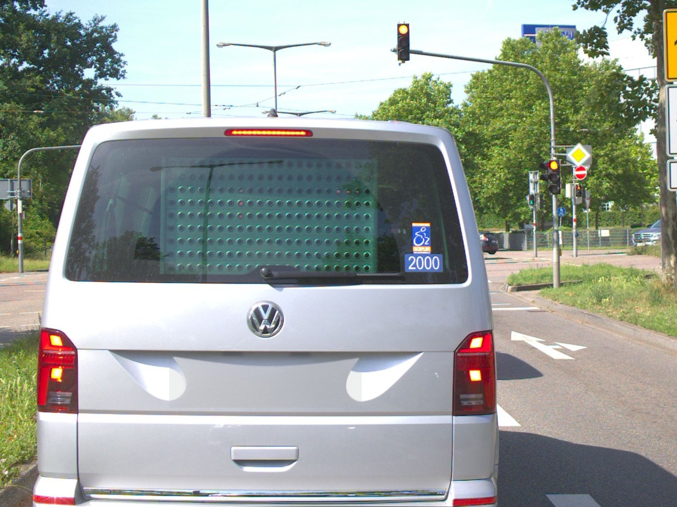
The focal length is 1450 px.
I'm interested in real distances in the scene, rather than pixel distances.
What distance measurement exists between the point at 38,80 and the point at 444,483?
73.3 metres

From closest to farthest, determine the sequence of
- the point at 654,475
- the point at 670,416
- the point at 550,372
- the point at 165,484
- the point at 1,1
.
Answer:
the point at 165,484, the point at 654,475, the point at 670,416, the point at 550,372, the point at 1,1

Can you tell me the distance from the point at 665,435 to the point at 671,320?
11.1 m

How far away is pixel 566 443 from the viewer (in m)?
10.4

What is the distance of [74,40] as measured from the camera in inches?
3132

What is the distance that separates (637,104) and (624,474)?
19.0m

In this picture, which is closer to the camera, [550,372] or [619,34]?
[550,372]

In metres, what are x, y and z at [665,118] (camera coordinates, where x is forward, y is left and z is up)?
(27.25, -6.16, 2.53)

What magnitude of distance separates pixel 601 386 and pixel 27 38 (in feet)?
218

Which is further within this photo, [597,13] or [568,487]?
[597,13]

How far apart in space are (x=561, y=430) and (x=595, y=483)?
2462 millimetres

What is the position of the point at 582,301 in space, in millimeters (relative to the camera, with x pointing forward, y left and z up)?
(27357, -4618, -902)

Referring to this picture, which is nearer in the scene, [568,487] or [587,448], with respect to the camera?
[568,487]

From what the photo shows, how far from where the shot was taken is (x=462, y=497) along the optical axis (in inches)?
223

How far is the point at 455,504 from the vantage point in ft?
17.8

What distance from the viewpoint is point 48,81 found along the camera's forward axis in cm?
7994

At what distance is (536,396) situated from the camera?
13.5m

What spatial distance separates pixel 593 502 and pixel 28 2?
75.2m

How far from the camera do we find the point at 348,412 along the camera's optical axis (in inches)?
212

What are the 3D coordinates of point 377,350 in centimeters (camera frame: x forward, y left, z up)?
(567, -15, -38)

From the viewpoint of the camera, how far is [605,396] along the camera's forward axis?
13324 mm

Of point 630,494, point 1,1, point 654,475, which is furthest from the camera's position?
point 1,1

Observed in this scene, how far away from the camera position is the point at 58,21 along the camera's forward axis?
7966cm
